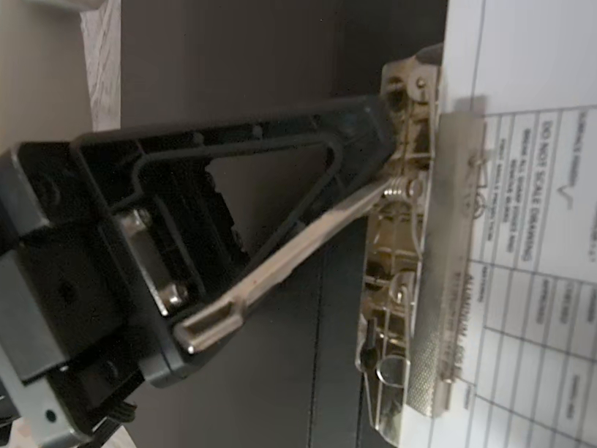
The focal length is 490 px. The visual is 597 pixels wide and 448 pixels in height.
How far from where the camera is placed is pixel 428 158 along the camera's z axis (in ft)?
0.41

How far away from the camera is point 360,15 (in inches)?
5.89

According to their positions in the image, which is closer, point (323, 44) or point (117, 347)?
point (117, 347)

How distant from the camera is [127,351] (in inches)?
5.06

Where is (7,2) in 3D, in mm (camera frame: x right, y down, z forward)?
(-78, -54, 132)

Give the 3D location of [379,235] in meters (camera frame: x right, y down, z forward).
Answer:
(0.022, 0.004, 0.138)

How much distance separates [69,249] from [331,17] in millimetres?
102

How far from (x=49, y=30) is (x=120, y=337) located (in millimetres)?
87

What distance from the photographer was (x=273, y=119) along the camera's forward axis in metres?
0.13

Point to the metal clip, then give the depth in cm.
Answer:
[410, 272], 13.0 cm

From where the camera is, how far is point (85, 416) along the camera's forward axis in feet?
0.36

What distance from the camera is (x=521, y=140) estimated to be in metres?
0.11

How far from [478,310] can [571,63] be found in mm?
50

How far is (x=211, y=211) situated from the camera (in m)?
0.15

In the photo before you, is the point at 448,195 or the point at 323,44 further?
the point at 323,44

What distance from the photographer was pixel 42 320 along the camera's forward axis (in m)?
0.11

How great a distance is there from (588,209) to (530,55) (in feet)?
0.11

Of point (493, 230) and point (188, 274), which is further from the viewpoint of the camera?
point (188, 274)
